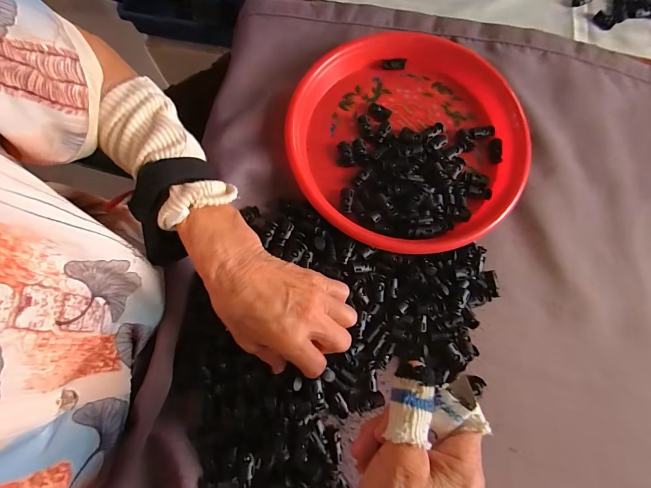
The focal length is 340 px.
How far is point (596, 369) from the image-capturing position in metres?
0.322

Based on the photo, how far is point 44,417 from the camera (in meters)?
0.200

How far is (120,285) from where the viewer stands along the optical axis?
26.3 centimetres

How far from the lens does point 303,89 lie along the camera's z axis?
1.166 feet

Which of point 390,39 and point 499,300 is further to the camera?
point 390,39

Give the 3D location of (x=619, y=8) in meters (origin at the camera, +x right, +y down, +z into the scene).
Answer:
(0.391, -0.314, 0.434)

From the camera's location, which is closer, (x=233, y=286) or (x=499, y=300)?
(x=233, y=286)

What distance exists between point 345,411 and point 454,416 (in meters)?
0.134

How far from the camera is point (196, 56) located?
0.816 meters

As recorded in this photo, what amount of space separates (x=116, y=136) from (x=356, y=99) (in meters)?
0.253

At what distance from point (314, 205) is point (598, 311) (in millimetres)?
303

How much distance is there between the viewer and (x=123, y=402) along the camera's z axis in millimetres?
274

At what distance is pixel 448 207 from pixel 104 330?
32.6 centimetres

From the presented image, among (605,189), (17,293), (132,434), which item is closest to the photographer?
(17,293)

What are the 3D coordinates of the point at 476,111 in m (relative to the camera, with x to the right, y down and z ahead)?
(0.175, -0.154, 0.384)

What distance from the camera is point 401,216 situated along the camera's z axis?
0.353m

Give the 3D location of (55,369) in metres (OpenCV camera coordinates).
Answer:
(-0.160, 0.074, 0.206)

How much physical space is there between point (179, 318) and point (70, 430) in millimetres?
106

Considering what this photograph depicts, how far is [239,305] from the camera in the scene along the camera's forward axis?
0.242 meters

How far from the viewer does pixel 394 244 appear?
1.082ft

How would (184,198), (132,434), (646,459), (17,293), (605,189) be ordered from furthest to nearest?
(605,189) → (646,459) → (132,434) → (184,198) → (17,293)

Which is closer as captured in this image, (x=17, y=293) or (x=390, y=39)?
(x=17, y=293)

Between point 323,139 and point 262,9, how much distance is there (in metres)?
0.194
